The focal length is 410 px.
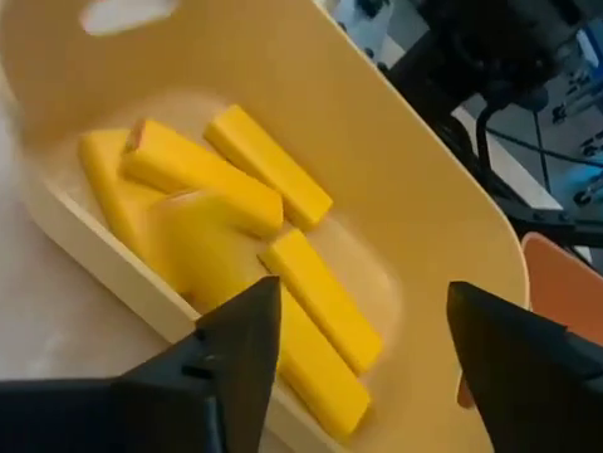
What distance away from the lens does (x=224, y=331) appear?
0.075 m

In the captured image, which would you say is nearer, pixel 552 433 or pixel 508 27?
pixel 552 433

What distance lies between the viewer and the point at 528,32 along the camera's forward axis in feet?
0.747

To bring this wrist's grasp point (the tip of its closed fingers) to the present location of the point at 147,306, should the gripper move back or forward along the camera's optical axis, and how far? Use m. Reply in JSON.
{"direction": "forward", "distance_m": 0.032}

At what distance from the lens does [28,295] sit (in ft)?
0.476

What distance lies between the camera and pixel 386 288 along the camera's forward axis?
247mm

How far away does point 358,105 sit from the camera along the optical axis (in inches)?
8.50

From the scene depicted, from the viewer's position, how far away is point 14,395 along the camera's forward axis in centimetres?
3.6

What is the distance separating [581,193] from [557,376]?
12.544 ft

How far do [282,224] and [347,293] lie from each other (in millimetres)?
50

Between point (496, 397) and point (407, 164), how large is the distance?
16.5cm

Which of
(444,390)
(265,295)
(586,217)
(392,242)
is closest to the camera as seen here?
(265,295)

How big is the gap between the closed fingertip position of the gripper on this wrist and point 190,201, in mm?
95

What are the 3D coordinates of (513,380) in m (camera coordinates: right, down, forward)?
(0.037, 0.027, 0.068)

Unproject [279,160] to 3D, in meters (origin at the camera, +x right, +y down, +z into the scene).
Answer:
(-0.012, -0.036, 0.225)

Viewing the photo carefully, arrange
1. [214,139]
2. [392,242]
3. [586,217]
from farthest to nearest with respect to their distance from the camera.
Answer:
[586,217], [392,242], [214,139]

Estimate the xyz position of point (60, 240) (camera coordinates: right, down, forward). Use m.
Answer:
(-0.081, 0.005, 0.143)

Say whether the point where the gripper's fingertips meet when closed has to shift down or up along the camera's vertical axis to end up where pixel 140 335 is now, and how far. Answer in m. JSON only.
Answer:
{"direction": "down", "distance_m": 0.021}

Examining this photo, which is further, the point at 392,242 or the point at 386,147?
the point at 392,242

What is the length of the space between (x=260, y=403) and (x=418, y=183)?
17.1 cm

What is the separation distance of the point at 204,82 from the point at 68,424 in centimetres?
21.0

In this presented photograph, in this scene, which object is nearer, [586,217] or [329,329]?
[329,329]

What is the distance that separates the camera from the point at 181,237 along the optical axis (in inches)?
6.62

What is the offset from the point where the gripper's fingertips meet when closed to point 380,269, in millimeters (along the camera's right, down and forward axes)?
(31, 7, 142)

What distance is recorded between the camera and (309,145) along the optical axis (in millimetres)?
237

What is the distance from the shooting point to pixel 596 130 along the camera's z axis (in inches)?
138.96
